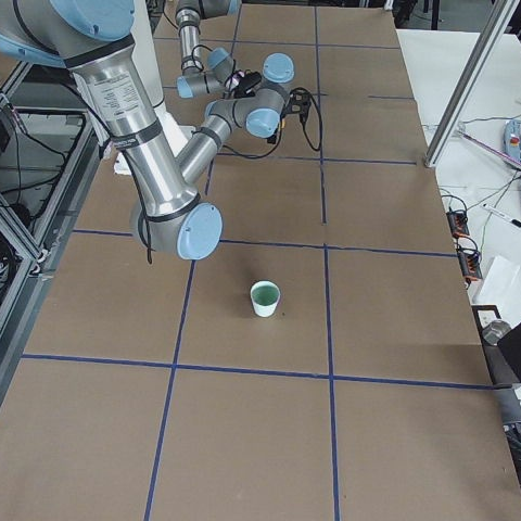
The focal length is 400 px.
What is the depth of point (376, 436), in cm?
92.9
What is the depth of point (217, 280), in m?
1.169
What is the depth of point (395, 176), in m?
1.418
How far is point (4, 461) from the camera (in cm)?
89.8
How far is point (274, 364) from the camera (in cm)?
102.6
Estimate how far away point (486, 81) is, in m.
1.935
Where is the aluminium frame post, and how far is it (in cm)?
(500, 18), 101.4 cm
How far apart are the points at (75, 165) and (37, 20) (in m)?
2.108
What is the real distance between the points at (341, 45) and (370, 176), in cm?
90.3
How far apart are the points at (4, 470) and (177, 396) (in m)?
0.399
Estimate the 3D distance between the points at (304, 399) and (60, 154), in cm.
224.8
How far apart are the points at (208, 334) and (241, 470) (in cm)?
33.5
